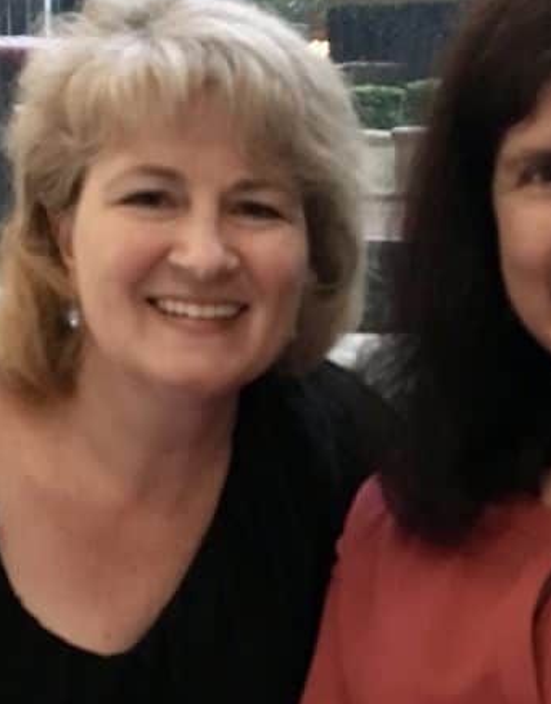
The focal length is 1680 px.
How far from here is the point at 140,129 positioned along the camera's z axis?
133 centimetres

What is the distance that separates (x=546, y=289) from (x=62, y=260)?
48 cm

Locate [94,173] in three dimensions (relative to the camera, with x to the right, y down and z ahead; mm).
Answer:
(-143, -141, 1364)

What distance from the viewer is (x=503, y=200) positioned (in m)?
1.17

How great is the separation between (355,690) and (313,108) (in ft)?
1.55

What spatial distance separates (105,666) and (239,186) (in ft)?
1.30

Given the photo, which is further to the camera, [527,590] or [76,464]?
[76,464]

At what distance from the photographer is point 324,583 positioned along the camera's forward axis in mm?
1411

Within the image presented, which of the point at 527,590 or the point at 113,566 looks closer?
the point at 527,590

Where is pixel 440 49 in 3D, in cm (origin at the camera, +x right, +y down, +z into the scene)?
(12, -21, 121)

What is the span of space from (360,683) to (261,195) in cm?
40

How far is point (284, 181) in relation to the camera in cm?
136

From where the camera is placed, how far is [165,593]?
4.57 feet

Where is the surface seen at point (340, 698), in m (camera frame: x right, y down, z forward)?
(0.05, 0.26, 1.25)

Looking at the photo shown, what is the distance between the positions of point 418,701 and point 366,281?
0.44 m

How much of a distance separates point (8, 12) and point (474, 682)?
237 cm

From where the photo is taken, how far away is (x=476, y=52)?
45.6 inches

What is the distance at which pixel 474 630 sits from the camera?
1142 millimetres

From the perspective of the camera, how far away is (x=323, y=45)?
5.24 ft

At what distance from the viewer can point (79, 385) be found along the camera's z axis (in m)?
1.46
